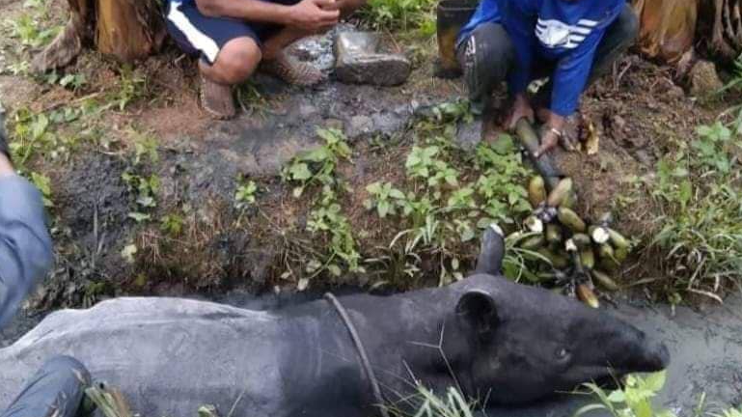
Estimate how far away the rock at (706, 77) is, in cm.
518.0
